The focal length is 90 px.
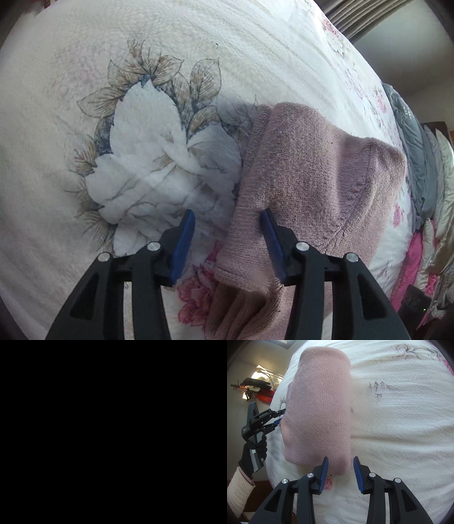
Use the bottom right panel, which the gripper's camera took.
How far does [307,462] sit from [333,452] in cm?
6.8

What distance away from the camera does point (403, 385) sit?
0.125 metres

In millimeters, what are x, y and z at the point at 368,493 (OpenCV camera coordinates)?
(27, 54, 66)

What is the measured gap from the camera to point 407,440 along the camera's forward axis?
12.6cm

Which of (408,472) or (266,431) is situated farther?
(266,431)

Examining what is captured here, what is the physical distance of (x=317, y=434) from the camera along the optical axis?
14.1 centimetres

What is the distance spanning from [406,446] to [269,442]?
658 mm

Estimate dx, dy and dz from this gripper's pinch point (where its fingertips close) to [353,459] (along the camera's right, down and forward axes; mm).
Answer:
(26, 15, 52)

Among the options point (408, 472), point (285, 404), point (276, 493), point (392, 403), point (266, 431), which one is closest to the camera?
point (276, 493)

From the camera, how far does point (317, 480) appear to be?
7.5 centimetres

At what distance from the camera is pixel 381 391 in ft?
0.499

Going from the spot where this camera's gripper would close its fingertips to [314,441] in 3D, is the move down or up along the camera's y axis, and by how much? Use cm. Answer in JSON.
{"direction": "up", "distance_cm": 2.7}

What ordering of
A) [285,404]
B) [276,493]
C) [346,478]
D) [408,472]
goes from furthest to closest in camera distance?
[285,404]
[346,478]
[408,472]
[276,493]

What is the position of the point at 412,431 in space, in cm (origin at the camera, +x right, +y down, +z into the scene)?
(13.4, -0.8, 12.0)

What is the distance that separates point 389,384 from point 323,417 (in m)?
0.158

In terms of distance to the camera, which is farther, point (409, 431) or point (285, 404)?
point (285, 404)

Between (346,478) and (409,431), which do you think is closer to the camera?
(409,431)

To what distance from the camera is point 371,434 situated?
0.163 m

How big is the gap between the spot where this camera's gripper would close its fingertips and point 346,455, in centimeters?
2.5

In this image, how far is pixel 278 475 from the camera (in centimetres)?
34.2

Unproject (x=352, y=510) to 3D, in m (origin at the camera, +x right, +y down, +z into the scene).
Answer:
(0.032, 0.200, 0.168)

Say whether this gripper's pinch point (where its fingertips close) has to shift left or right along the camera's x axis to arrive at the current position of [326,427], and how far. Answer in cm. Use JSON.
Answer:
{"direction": "left", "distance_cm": 2.4}

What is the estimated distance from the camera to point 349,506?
0.568 feet

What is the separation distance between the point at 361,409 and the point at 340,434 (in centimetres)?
7.7

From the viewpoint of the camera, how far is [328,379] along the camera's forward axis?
11.9 centimetres

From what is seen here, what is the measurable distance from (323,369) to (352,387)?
9.1cm

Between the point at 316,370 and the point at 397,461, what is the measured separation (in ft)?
0.724
